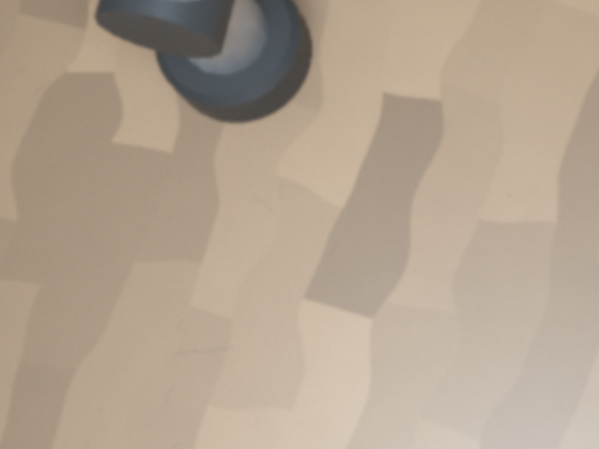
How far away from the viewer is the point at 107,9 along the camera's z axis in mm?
660

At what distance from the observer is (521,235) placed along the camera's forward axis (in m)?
0.739

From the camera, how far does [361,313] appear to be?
2.453 ft

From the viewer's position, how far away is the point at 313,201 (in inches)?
30.11

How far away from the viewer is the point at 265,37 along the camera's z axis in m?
0.747

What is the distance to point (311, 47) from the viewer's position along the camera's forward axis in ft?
2.545

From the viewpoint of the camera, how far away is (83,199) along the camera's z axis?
791 mm
